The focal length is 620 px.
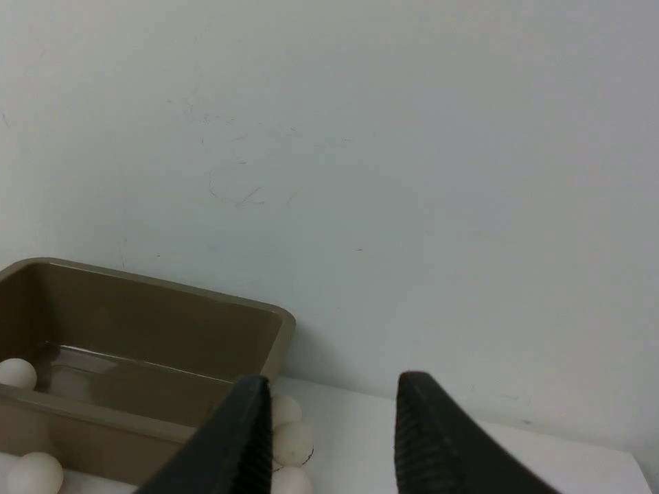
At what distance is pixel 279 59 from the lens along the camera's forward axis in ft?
1.879

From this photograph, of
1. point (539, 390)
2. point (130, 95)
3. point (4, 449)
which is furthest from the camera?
point (539, 390)

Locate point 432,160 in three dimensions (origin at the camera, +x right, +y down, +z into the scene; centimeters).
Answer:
(9.7, -8.1, 59.2)

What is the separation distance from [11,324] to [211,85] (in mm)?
324

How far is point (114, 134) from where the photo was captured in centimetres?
62.5

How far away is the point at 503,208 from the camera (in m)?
0.602

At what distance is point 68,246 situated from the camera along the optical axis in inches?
26.95

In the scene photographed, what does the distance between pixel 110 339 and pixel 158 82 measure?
285 millimetres

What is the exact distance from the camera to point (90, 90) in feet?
2.002

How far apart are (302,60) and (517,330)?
1.144 ft

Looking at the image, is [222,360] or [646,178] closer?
[646,178]

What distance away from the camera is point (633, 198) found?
582mm

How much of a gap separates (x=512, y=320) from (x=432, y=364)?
99 millimetres

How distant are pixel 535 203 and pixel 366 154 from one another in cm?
16.7

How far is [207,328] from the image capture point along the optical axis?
0.664 metres

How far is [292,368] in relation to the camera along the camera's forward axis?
2.329 ft

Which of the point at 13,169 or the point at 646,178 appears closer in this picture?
the point at 646,178

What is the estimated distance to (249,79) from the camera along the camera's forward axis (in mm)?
584

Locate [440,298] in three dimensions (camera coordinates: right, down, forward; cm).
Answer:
(11.5, 5.4, 65.0)

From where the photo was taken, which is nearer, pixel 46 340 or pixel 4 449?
pixel 4 449

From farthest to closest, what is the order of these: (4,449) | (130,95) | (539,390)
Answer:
(539,390) > (130,95) > (4,449)

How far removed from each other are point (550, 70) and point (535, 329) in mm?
261

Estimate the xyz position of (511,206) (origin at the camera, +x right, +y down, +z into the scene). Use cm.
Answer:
(17.3, -3.9, 60.0)
